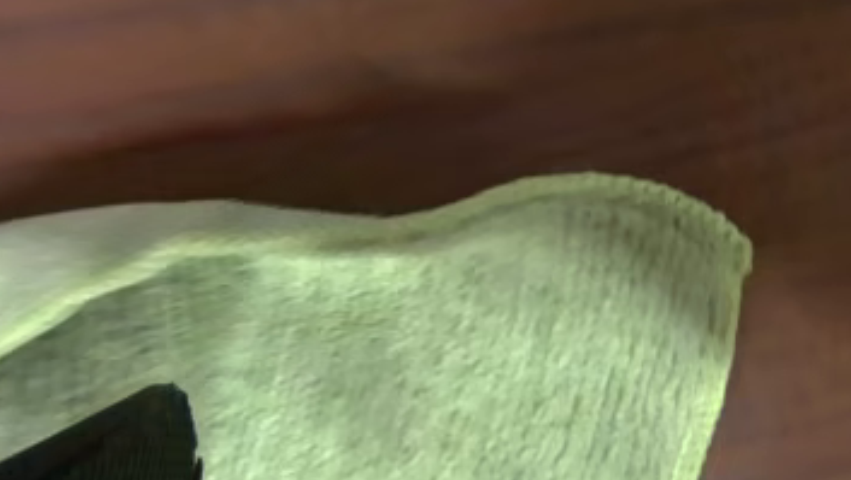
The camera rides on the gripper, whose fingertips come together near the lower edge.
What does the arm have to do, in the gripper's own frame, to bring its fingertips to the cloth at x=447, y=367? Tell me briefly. Move 1.8 centimetres left, 2.3 centimetres down and 4.6 centimetres forward.
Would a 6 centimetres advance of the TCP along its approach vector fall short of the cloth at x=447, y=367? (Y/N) N.
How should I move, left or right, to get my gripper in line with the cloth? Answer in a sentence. To grasp the cloth, the jaws have to slide left.
